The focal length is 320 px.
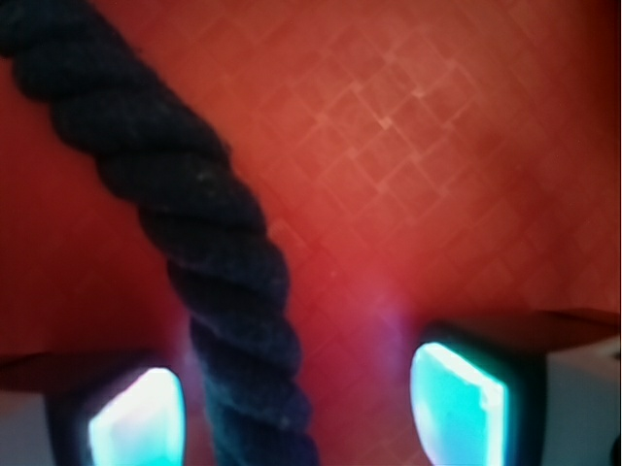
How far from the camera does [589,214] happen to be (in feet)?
0.22

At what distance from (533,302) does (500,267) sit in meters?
0.01

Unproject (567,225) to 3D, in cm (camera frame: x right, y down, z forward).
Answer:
(6.0, -0.3, 6.6)

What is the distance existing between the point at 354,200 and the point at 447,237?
0.070ft

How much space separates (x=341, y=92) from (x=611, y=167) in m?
0.06

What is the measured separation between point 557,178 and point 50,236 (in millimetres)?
108

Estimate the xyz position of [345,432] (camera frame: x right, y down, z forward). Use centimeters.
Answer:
(1.1, 4.4, 7.0)

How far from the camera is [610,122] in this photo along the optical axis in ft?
0.21

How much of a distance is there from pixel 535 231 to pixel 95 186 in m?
0.09

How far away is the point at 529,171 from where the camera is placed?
6.5cm

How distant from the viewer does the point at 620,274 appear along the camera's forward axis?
0.222ft

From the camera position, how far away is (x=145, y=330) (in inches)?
2.60

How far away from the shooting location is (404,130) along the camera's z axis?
6.3cm

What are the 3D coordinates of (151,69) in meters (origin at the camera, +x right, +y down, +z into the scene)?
(-0.028, -0.033, 0.060)

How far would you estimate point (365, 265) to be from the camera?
0.07 m

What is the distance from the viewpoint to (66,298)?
65mm

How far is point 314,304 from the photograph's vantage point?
67 mm
